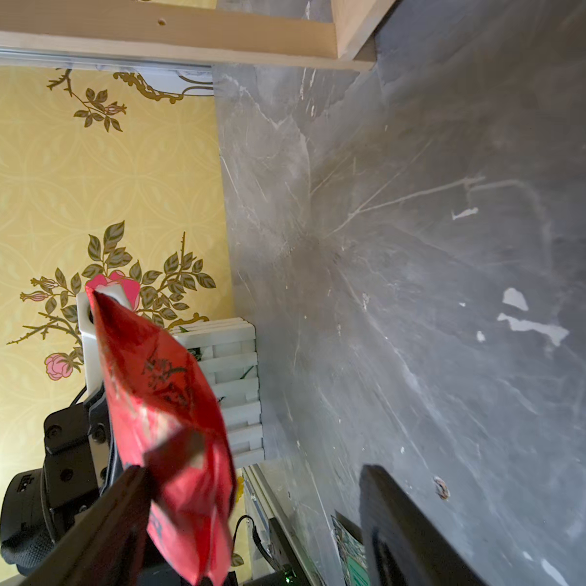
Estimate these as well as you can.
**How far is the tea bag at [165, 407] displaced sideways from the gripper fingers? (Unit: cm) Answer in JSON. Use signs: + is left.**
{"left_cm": 2.3}

